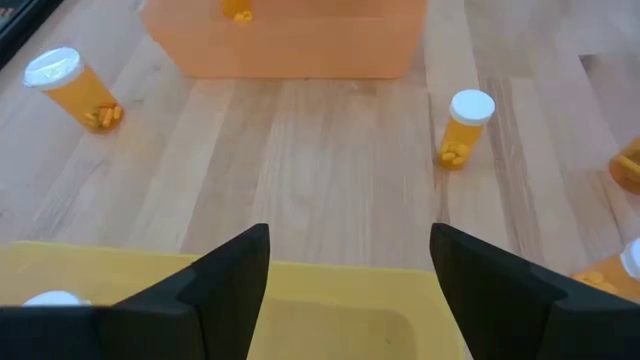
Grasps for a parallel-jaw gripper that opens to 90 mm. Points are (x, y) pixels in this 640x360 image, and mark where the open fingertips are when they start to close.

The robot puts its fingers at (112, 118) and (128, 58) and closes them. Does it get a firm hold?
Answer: No

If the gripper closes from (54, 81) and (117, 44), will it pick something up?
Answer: No

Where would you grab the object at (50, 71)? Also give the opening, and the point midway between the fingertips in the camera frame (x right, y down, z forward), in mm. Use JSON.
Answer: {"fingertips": [[43, 115], [111, 72]], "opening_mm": 67, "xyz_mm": [-220, -81, 288]}

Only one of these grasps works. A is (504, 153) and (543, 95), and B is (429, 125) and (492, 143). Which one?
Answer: B

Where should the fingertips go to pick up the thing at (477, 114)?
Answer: [[428, 123], [495, 145]]

